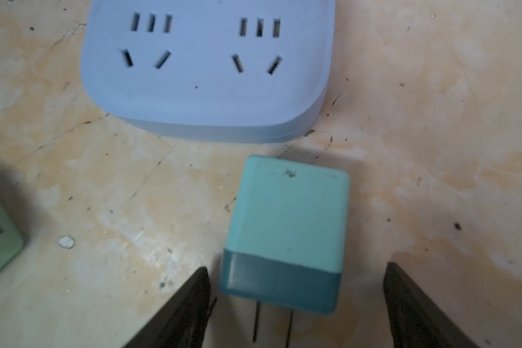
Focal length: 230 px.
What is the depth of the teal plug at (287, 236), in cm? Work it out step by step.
Actual span ≈ 4.0 cm
Edge pixels: (229, 226), (344, 247)
Apparent span = √((344 − 229)² + (247 − 226)²) = 117 px
Distance from the camera = focal length × actual span / apparent span = 230 × 4.0 / 117 = 7.9 cm
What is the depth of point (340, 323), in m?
0.097
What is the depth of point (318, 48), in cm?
8.7
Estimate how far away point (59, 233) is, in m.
0.106
